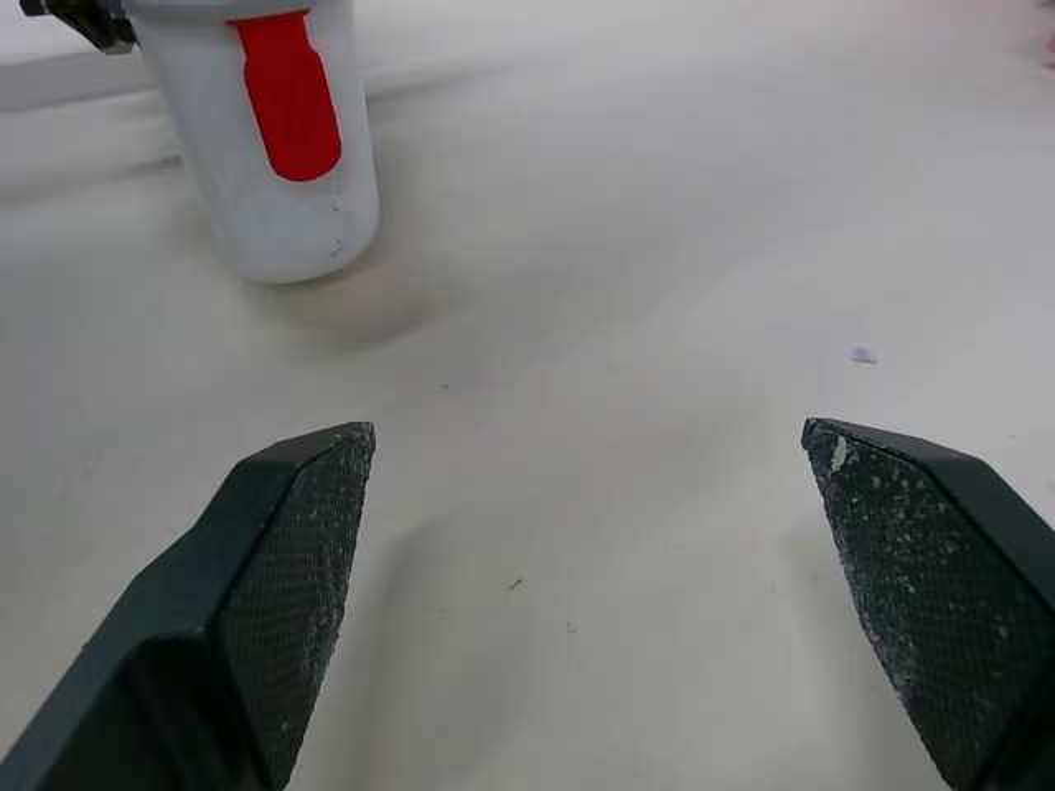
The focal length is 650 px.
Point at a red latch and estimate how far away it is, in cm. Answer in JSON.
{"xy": [289, 91], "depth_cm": 15.2}
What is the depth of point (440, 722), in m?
0.102
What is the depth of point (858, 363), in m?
0.153
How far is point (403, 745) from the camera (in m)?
0.099
